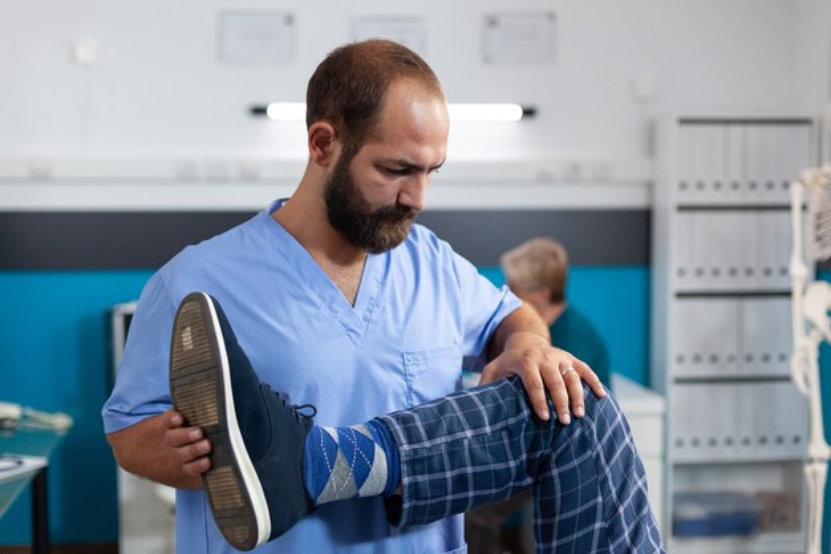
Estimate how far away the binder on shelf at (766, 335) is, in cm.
384.4
